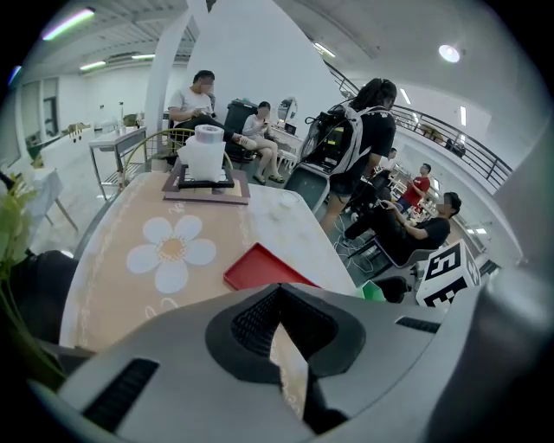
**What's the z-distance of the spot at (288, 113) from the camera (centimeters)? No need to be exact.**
255 cm.

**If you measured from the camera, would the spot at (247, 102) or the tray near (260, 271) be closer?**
The tray near (260, 271).

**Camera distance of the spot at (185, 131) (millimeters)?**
548 mm.

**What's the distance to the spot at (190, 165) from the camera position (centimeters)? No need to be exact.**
29 cm.

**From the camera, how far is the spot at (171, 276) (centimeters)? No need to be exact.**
17 cm.

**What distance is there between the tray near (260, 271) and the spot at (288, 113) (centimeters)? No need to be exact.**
348 cm.

